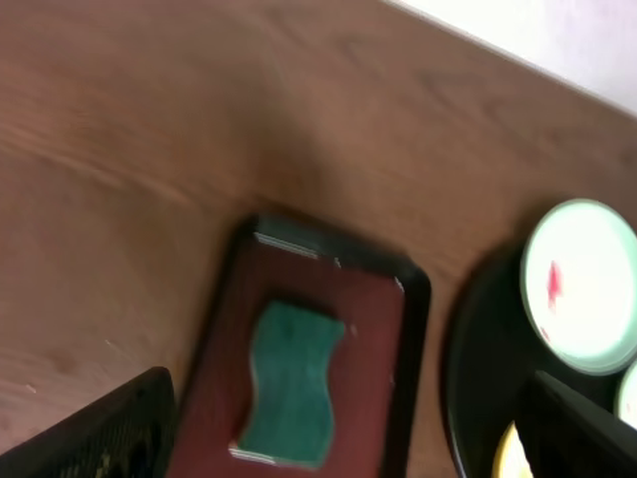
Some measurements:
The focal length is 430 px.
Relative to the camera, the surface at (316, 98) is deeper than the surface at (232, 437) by 0.119 m.
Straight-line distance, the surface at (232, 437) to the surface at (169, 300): 0.121 m.
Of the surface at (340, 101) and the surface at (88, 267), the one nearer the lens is the surface at (88, 267).
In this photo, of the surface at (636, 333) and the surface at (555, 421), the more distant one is the surface at (636, 333).
